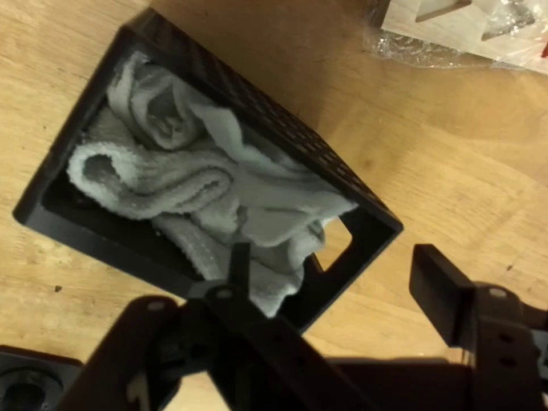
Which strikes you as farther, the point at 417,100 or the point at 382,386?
the point at 417,100

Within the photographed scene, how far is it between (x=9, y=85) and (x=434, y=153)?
291mm

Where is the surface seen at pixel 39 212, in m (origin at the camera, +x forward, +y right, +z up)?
(0.144, -0.083, -0.002)

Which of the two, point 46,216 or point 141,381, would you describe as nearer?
point 141,381

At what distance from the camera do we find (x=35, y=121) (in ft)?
0.834

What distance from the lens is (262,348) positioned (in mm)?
90

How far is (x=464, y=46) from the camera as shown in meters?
0.269

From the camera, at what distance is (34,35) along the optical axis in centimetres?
23.3

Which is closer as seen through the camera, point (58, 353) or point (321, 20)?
point (321, 20)

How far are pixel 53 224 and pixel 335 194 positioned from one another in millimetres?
108

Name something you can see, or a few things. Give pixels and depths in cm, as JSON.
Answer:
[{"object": "crumpled grey-white cloth", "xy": [186, 185], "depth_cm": 17.4}, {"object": "black basket", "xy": [84, 234], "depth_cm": 15.4}]

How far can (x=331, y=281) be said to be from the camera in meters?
0.198

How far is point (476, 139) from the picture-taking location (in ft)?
1.064

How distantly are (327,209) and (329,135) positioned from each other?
0.138 meters

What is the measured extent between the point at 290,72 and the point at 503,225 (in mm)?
236

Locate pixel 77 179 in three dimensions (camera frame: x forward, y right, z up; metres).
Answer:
(0.157, -0.075, 0.010)

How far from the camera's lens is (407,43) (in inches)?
10.85

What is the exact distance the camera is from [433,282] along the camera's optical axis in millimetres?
149
